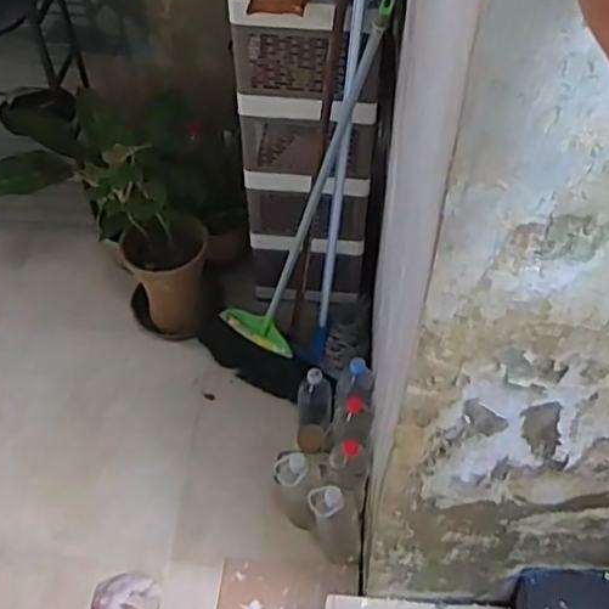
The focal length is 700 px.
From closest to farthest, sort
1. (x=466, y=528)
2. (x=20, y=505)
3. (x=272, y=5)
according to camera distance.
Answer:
(x=466, y=528) → (x=272, y=5) → (x=20, y=505)

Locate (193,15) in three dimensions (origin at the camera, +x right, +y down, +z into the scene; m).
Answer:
(-0.355, -0.933, 2.224)

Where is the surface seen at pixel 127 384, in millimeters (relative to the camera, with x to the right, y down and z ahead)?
(-451, 202, 1849)

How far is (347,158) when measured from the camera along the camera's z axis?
1.464 meters

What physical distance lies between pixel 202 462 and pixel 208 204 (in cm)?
64.9

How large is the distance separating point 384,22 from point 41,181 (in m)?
0.928

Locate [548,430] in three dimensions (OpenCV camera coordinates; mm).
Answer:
(298, 153, 848)

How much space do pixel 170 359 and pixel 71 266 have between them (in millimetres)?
449

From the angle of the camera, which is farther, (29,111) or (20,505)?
(29,111)

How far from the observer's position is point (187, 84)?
7.341ft

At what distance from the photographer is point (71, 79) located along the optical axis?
1.854 metres

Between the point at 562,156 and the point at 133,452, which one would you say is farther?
the point at 133,452

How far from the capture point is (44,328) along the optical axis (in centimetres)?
195.6

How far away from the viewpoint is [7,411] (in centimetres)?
180.1

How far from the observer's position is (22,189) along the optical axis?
1.713 metres

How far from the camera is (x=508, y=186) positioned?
0.544m

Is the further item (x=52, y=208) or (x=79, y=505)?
(x=52, y=208)

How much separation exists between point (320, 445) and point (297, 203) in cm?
56.0

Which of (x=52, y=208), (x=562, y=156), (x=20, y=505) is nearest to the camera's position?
(x=562, y=156)

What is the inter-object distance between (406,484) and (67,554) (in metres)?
0.928

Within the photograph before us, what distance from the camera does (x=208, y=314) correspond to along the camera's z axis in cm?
184.8

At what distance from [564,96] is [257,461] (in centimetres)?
137.6

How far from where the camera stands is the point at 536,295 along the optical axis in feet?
2.137
